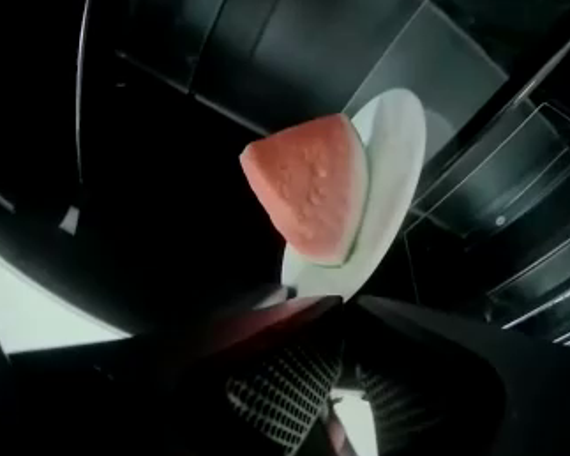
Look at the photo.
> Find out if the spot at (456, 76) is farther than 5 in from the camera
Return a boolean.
True
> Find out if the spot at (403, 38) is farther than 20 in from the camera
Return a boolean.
False
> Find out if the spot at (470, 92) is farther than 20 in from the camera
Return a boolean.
False
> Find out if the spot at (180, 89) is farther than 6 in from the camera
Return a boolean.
True
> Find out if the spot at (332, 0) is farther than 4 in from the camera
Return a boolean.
True
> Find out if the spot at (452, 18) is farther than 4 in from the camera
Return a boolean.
True
